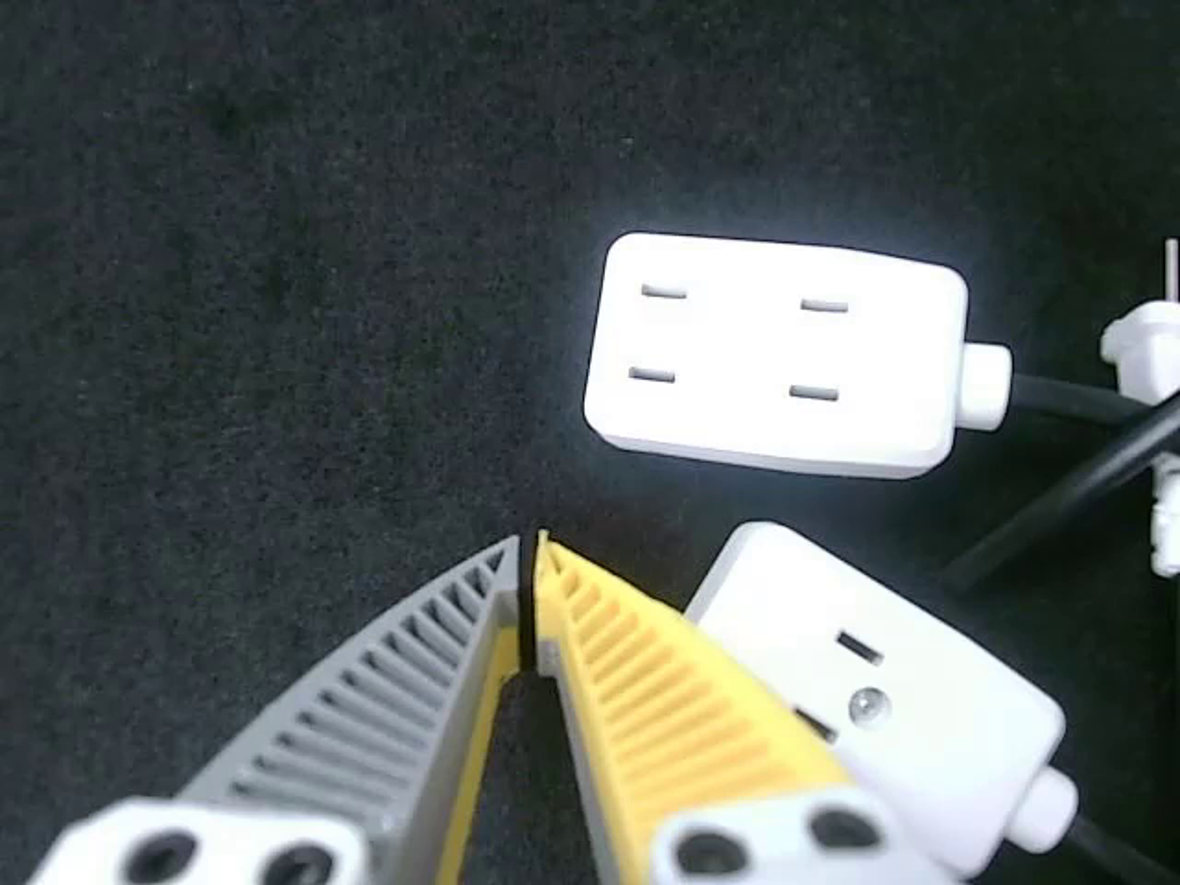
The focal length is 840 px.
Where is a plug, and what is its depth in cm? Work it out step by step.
Position in the image: (756, 354)
Opposite edges: (596, 332), (1009, 384)
Apparent span = √((1009 − 596)² + (384 − 332)²) = 416 px
Actual span ≈ 5.7 cm
Depth = focal length × actual span / apparent span = 840 × 5.7 / 416 = 11.5 cm
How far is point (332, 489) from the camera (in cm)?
13.8
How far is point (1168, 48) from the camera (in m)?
0.14
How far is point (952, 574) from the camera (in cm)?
13.2
